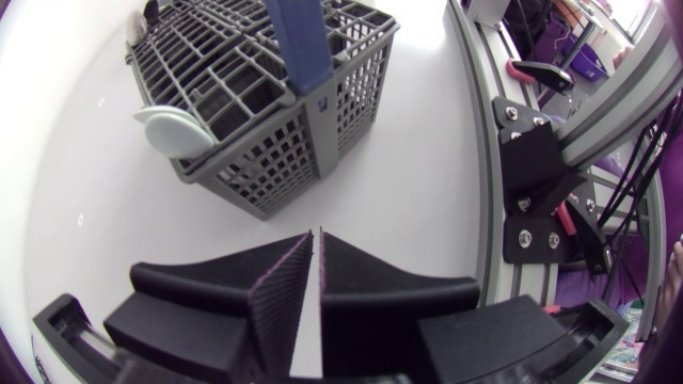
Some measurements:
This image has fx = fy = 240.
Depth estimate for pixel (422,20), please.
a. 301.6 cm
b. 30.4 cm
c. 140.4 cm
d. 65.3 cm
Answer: b.
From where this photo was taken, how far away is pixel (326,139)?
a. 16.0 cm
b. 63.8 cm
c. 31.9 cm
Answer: a.
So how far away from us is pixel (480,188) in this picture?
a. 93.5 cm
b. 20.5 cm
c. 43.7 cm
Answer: b.
